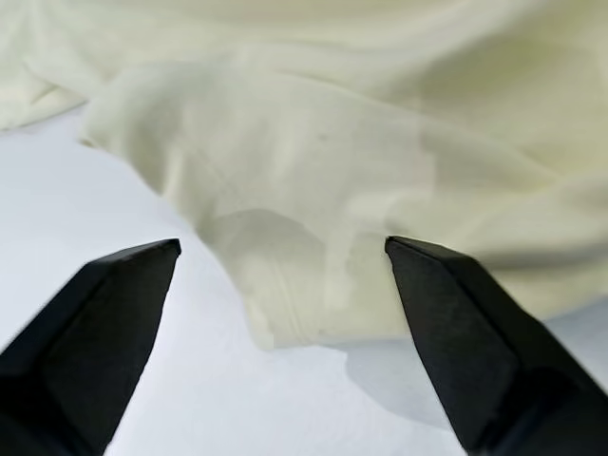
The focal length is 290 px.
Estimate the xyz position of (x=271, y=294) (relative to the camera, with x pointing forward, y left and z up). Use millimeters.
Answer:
(114, 13, -21)

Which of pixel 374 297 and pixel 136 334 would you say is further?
pixel 374 297

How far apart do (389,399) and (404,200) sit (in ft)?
0.248

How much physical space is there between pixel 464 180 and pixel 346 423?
10.0 centimetres

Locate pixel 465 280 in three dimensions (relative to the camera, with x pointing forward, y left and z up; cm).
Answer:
(6.3, -3.5, -0.9)

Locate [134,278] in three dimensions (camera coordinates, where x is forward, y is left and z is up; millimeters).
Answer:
(74, 43, -10)

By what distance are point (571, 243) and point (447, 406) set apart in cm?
6.1

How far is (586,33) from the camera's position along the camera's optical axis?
0.094 meters

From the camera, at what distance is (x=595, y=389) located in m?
0.042

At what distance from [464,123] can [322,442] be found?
0.425ft

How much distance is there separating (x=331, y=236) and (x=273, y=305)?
0.036 metres

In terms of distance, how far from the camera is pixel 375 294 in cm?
10.4

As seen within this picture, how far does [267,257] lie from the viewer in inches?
4.56

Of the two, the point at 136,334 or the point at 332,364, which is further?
the point at 332,364

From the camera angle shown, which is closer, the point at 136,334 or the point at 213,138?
the point at 136,334

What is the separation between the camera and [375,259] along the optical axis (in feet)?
0.343

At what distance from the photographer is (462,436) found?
2.47 inches

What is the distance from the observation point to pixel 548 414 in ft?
0.149

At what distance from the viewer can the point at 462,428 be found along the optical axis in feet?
0.205

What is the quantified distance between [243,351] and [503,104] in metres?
0.139

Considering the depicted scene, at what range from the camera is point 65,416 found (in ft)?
0.173
